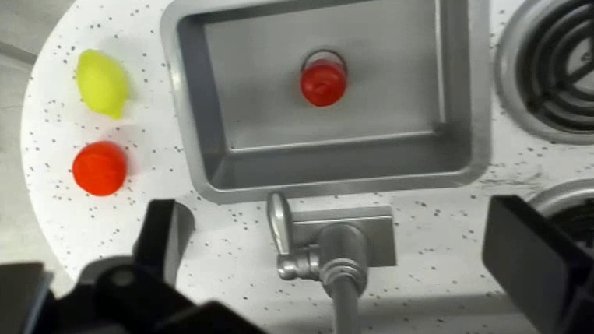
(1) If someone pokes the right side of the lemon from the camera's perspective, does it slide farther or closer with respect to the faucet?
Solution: Farther.
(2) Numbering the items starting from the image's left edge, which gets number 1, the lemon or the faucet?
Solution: The lemon.
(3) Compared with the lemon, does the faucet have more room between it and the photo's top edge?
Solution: Yes.
